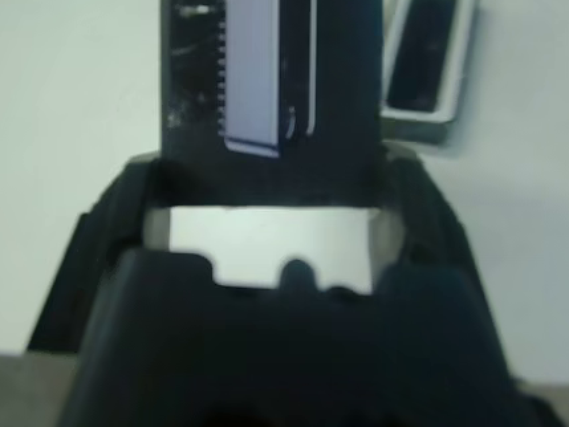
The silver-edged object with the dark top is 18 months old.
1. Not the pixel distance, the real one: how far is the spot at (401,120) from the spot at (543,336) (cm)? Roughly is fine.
12 centimeters
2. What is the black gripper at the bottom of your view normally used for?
It is normally used for grasping and holding objects.
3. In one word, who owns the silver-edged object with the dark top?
Unknown
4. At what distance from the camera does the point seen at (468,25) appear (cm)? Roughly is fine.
22 centimeters
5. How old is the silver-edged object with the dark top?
It is 18 months old.
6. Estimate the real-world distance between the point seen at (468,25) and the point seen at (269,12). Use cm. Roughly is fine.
18 centimeters
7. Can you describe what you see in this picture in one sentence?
A black gripper reaches over a white surface towards a dark rectangular object with a pale strip on it, and a silver-edged object with a dark top lies to the right.
